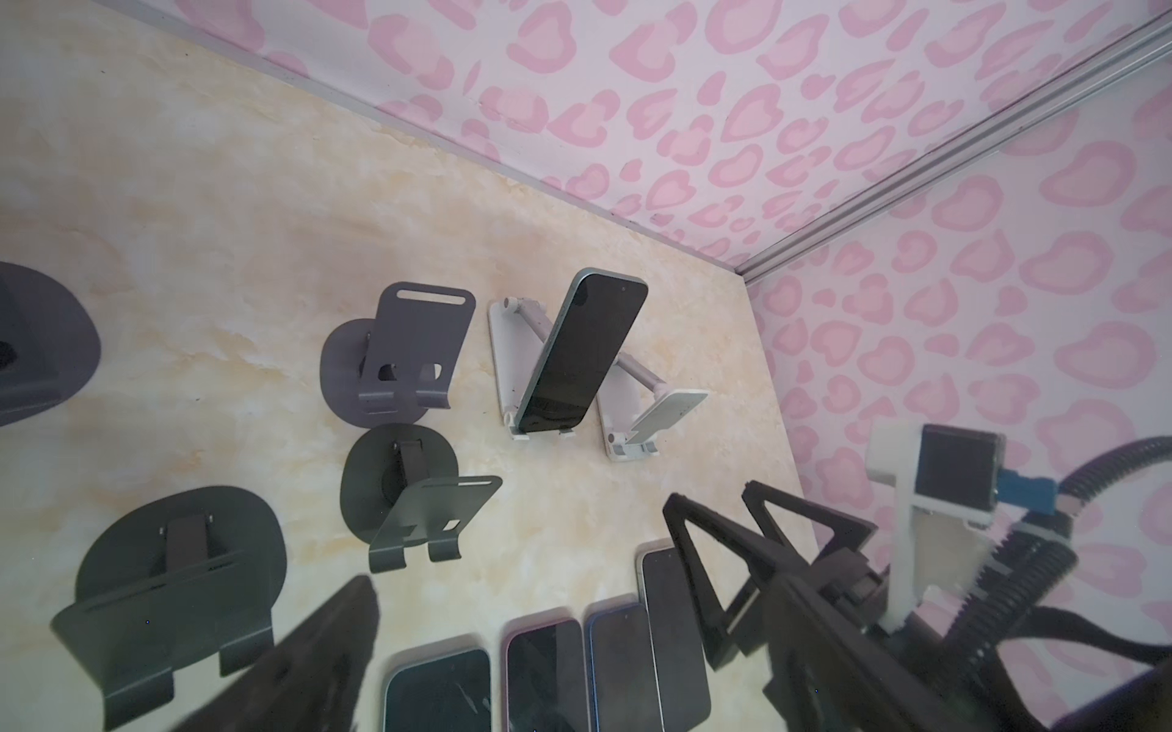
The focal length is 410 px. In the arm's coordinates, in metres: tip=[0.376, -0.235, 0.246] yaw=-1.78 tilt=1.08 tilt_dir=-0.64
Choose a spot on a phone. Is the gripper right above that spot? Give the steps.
Phone: pixel (604, 298)
Going straight down, the gripper lands at: (345, 588)
Error right in the picture ≈ 0.106 m
Error up in the picture ≈ 0.179 m
Picture right, in the arm's axes = (cos(yaw), sin(yaw)) = (cos(-1.78), sin(-1.78)) = (-0.208, -0.978)
Picture up, in the arm's axes = (-sin(yaw), cos(yaw)) = (0.978, -0.208)
Move = error right × picture right + error up × picture up = 0.106 × (-0.208, -0.978) + 0.179 × (0.978, -0.208) = (0.153, -0.141) m
Target = tip + move = (0.376, -0.235) + (0.153, -0.141) = (0.529, -0.376) m
Length of the move = √(0.153² + (-0.141)²) = 0.208 m
Lined up (within 0.02 m)? 0.208 ≥ 0.02, so no
